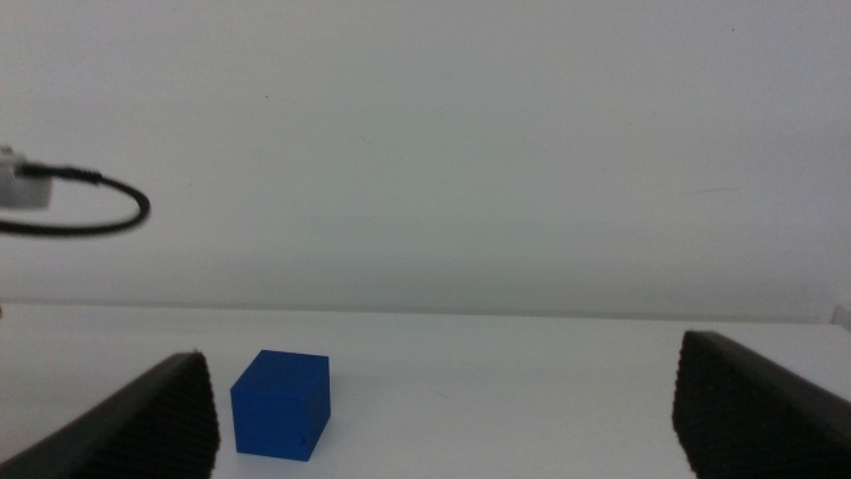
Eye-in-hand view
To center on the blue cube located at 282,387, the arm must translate left.
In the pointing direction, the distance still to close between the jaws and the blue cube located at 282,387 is 24.6 cm.
